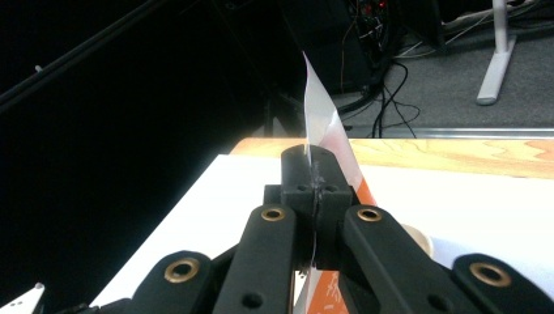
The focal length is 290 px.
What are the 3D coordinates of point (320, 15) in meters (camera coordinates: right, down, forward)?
(0.230, -0.736, 1.471)

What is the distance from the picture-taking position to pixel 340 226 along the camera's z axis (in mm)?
79

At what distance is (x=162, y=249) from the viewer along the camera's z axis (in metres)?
0.53

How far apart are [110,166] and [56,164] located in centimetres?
17.0

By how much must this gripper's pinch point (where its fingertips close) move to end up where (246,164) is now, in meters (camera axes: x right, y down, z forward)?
(-0.073, 0.009, 0.494)

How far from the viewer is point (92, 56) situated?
1031mm

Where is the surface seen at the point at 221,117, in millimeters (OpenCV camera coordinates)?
(-289, -208, 1493)

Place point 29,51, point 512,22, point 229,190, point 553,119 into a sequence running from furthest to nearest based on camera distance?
point 512,22, point 553,119, point 29,51, point 229,190

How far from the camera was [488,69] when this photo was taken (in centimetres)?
143.9

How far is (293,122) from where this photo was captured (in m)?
1.78

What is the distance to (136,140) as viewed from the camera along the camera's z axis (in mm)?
1174

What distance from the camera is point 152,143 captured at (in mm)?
1223

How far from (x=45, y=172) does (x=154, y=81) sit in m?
0.52

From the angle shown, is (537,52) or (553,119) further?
(537,52)

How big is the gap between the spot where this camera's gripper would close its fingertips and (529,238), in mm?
281

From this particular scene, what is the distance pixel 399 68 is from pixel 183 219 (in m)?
1.83

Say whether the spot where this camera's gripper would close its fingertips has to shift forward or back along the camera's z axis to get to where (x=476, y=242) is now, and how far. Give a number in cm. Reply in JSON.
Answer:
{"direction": "forward", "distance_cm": 17.0}

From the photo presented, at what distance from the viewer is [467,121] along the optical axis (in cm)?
132.0

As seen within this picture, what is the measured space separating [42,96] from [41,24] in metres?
0.24

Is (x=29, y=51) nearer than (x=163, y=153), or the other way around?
(x=29, y=51)

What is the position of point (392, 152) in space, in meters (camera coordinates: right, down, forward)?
(0.185, -0.007, 0.451)

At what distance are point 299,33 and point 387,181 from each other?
1.38 meters

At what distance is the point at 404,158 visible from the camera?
0.43 m

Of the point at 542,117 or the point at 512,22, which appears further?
the point at 512,22

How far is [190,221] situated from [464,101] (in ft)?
4.79

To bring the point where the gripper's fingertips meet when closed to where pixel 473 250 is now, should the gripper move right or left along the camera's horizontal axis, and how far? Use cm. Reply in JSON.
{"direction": "right", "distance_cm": 18.6}

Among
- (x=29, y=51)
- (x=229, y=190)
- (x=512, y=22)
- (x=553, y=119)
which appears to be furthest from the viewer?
(x=512, y=22)
